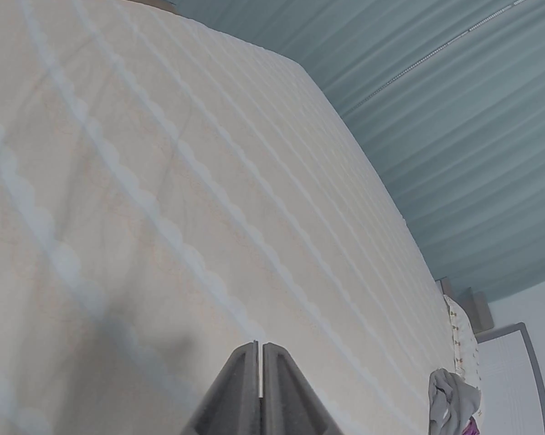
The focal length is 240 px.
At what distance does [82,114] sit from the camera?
15.8 cm

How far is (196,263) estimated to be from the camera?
184 millimetres

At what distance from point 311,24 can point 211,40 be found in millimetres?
1052

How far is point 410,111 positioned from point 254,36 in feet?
3.351

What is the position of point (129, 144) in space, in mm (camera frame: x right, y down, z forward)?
(-125, -65, 184)

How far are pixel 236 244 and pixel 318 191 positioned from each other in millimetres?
244

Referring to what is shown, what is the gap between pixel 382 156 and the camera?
4.269 ft

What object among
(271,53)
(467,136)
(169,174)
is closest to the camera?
(169,174)

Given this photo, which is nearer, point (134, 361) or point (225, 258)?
point (134, 361)

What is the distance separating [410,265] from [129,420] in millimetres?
899

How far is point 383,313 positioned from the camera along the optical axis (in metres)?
0.412

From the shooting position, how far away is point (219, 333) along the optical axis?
6.68 inches

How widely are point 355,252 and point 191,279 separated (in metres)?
0.336

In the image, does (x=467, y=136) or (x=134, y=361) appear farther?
(x=467, y=136)

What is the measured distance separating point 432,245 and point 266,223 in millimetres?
1548

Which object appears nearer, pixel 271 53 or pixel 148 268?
pixel 148 268

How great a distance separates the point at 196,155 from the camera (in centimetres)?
23.9

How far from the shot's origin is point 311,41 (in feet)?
3.827

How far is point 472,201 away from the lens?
3.838 ft

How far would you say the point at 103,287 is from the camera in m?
0.124

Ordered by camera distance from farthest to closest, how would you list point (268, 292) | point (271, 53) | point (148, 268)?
point (271, 53)
point (268, 292)
point (148, 268)

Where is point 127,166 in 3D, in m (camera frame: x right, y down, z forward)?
(-0.119, -0.043, 0.174)

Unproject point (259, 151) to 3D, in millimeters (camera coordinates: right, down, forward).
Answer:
(-19, -97, 339)
